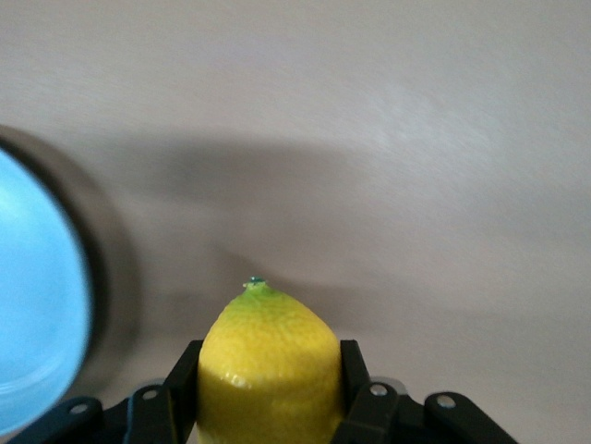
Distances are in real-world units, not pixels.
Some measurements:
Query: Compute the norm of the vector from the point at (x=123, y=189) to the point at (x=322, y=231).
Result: The distance separating the point at (x=123, y=189) and the point at (x=322, y=231) is roughly 12.1 centimetres.
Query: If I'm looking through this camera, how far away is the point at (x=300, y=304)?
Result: The point at (x=300, y=304) appears at a camera distance of 14.5 centimetres.
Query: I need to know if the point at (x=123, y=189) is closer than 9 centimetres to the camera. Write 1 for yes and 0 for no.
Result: 0
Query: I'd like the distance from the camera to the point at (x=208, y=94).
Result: The range from the camera to the point at (x=208, y=94) is 19.8 centimetres.
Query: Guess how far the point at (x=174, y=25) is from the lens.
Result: In this image, the depth of the point at (x=174, y=25) is roughly 19.2 centimetres.
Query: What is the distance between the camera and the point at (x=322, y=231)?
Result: The range from the camera to the point at (x=322, y=231) is 20.7 centimetres.
